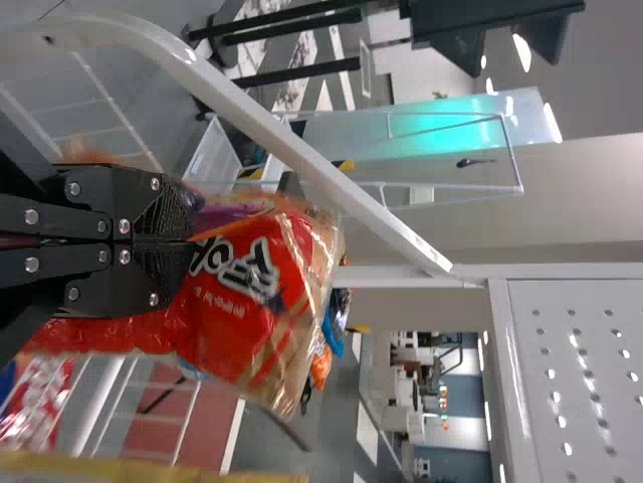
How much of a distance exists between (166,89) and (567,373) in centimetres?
216.9

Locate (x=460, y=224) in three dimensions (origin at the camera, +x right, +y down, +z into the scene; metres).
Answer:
(0.568, -0.060, 1.671)

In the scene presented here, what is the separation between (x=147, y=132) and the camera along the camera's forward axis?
185.8cm

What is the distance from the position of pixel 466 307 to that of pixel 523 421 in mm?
1853

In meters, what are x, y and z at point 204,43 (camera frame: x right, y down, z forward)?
(-0.723, -1.165, 2.342)

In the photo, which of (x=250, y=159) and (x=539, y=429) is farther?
(x=250, y=159)

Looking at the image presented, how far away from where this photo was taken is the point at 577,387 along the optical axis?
260 millimetres

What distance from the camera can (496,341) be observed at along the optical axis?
0.292 meters

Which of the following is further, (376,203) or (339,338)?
(339,338)

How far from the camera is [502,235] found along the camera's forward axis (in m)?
1.574

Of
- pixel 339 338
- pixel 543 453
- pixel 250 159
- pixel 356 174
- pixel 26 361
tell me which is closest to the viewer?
pixel 543 453

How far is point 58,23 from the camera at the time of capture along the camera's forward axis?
0.217 m

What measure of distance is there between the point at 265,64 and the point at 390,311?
91.32 inches

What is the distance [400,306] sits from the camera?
2.096 meters

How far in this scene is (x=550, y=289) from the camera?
307 mm

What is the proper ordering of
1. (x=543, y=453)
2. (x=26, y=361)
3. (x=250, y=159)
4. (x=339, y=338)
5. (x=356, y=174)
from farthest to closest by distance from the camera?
1. (x=250, y=159)
2. (x=356, y=174)
3. (x=339, y=338)
4. (x=26, y=361)
5. (x=543, y=453)

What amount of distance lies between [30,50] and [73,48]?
28mm

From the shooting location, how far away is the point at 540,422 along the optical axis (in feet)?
0.833

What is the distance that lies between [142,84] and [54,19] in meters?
1.867

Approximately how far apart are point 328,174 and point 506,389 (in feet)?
0.631

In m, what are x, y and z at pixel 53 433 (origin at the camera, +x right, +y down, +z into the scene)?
(-0.221, 0.158, 0.319)

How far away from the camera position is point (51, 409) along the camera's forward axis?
321mm

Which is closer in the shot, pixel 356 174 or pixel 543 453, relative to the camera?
pixel 543 453
